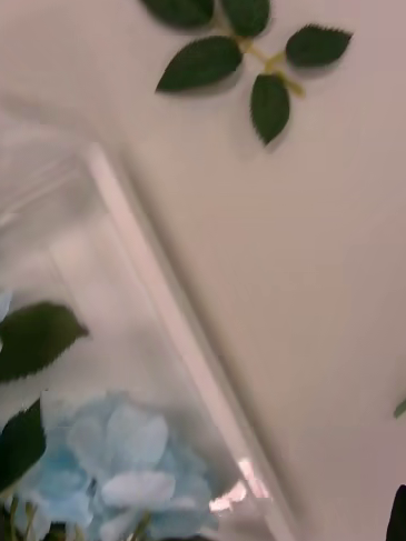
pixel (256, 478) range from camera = 0.275 m
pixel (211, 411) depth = 0.272 m
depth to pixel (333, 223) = 0.302 m
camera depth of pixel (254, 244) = 0.304 m
